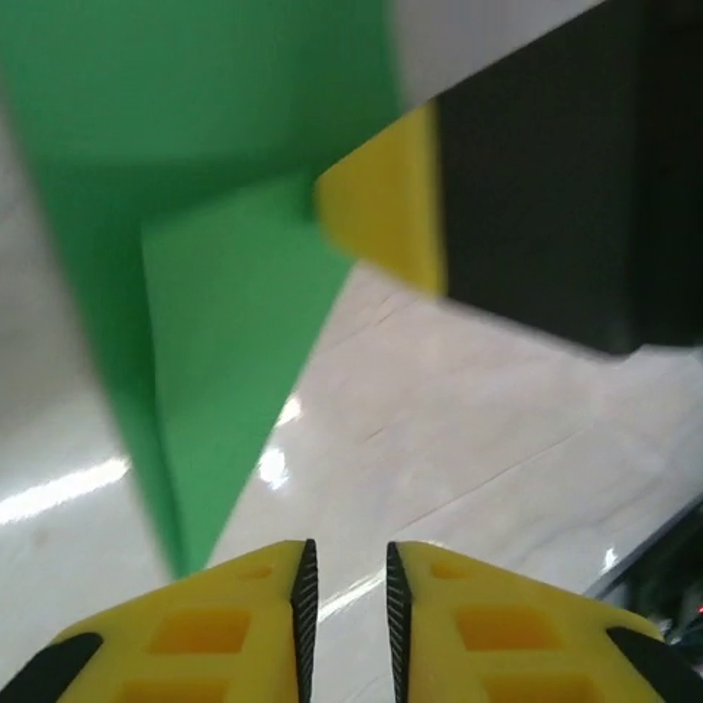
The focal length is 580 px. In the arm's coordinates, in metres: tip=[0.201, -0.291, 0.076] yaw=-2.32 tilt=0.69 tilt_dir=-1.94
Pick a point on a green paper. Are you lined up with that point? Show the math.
Green paper: at (151, 109)
Where the gripper would land if lowered straight down: (192, 453)
Offset right in the picture ≈ -0.004 m
Offset up in the picture ≈ 0.079 m
Picture right, in the arm's axes = (cos(yaw), sin(yaw)) = (cos(-2.32), sin(-2.32)) = (-0.681, -0.732)
Picture up, in the arm's axes = (-sin(yaw), cos(yaw)) = (0.732, -0.681)
Move = offset right × picture right + offset up × picture up = -0.004 × (-0.681, -0.732) + 0.079 × (0.732, -0.681) = (0.061, -0.051) m
Goal = tip + move = (0.201, -0.291) + (0.061, -0.051) = (0.262, -0.342) m
Length of the move = √(0.061² + (-0.051)²) = 0.080 m
Lined up (within 0.02 m)? 0.080 ≥ 0.02, so no
